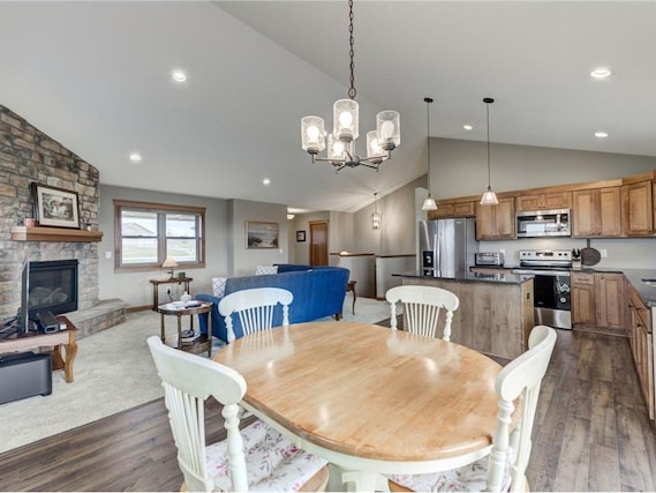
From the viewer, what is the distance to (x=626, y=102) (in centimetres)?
282

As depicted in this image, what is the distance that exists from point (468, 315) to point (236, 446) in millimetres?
3328

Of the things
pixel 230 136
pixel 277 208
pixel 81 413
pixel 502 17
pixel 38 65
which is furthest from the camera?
pixel 277 208

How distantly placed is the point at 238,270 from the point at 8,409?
5040 millimetres

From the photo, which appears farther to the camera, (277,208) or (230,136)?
(277,208)

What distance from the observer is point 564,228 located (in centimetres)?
476

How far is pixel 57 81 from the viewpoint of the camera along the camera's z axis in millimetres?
3742

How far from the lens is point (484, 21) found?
2.22m

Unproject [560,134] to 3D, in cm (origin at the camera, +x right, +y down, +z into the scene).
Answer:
(309, -148, 419)

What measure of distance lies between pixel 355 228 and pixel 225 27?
7.23m

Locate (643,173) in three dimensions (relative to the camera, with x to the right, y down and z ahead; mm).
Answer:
(4172, -958, 4131)

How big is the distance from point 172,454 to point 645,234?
18.4ft

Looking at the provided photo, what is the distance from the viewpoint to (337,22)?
2.83 metres

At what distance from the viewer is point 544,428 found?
2190mm

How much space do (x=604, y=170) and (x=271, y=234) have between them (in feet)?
22.0

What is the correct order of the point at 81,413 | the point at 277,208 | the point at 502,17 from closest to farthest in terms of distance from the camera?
the point at 502,17, the point at 81,413, the point at 277,208

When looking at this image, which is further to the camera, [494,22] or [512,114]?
[512,114]

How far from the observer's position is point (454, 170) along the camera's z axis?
6.11 meters

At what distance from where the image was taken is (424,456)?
2.80 ft

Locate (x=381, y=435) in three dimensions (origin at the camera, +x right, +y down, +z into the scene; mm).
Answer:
(154, 542, 929)

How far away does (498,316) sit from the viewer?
348cm

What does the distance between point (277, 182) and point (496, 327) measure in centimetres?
522

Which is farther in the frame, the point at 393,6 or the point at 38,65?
the point at 38,65
